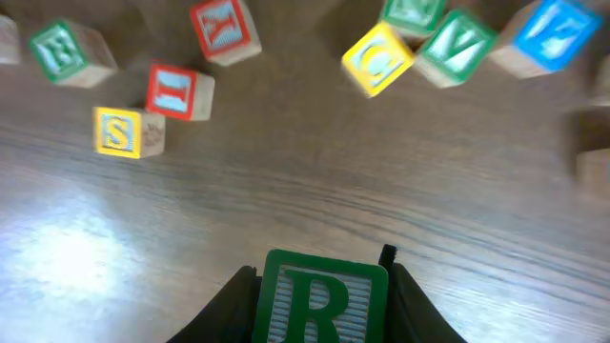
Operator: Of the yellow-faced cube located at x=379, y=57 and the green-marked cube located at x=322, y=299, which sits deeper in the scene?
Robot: The yellow-faced cube
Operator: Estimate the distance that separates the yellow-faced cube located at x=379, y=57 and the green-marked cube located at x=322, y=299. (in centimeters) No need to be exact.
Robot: 15 centimeters
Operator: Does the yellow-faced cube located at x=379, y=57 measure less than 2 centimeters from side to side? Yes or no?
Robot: No
